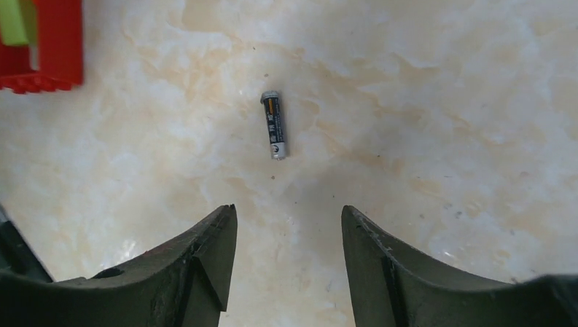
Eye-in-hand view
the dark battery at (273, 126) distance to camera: 197 millimetres
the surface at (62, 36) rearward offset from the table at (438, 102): 60 millimetres
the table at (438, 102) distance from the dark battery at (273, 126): 97 millimetres
